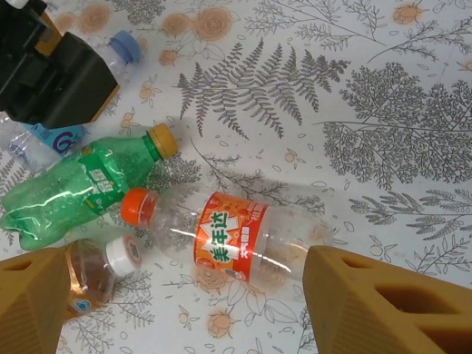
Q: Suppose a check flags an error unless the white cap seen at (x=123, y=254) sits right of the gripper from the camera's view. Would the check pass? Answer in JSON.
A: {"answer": "no"}
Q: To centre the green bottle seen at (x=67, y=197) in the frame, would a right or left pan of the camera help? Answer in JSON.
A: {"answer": "left"}
